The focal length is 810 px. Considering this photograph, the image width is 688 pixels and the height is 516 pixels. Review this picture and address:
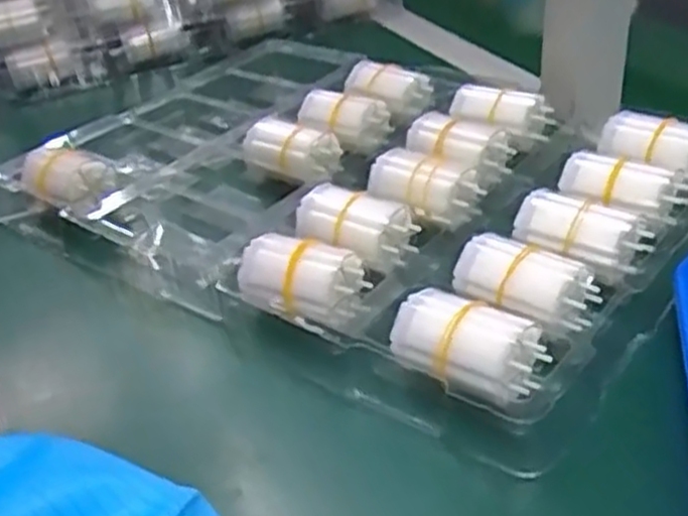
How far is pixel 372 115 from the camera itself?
1.788ft

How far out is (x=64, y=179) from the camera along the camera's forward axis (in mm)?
510

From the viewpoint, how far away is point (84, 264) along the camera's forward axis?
0.490 metres

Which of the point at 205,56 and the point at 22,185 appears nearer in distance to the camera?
the point at 22,185

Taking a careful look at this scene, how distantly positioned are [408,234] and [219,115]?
10.55 inches

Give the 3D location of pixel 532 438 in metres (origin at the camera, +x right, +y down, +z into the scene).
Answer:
(0.078, 0.075, 0.337)

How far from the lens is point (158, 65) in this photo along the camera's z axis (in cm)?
75.6

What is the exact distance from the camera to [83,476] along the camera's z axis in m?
0.254

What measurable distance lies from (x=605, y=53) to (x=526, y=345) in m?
0.294

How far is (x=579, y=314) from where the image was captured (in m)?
0.378

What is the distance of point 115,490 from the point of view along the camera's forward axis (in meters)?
0.250

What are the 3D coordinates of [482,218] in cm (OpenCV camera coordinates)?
(8.0, -2.3, 46.5)

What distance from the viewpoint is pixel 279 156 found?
0.518 meters

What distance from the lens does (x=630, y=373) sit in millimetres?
365

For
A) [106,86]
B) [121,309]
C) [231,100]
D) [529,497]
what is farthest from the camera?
[106,86]

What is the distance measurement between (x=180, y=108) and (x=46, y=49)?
0.536ft

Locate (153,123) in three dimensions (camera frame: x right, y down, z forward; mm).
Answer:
(-146, -103, 614)

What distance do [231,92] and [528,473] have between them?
43.1 cm

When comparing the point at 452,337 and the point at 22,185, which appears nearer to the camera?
the point at 452,337

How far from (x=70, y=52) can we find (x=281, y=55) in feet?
0.667

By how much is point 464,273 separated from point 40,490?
22.2 centimetres

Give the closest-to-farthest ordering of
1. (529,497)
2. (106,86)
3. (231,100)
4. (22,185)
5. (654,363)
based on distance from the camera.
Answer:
(529,497) < (654,363) < (22,185) < (231,100) < (106,86)

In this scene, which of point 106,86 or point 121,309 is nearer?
point 121,309
